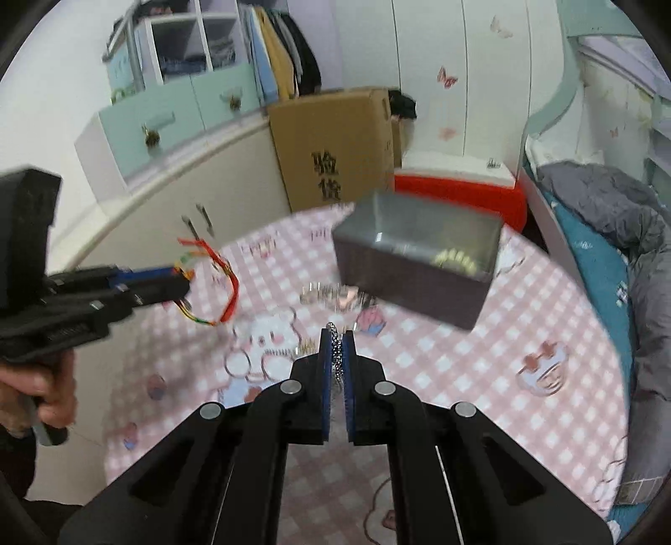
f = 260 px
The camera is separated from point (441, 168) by 1204 mm.
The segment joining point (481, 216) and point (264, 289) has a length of 242 mm.
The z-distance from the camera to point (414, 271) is 195 mm.
